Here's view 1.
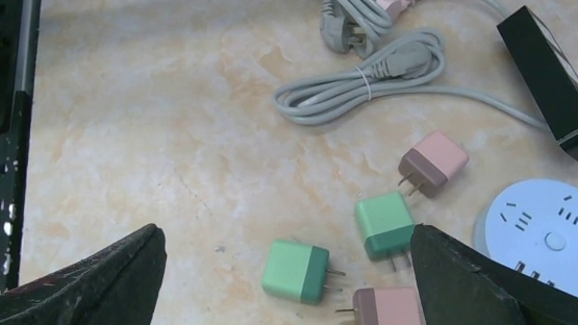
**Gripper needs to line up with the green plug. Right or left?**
right

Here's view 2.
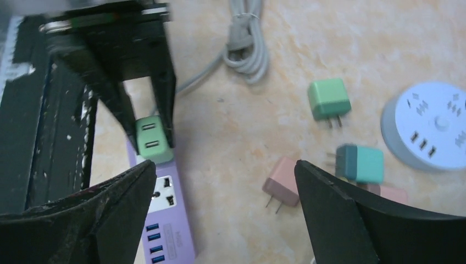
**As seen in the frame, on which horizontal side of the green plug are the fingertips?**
right

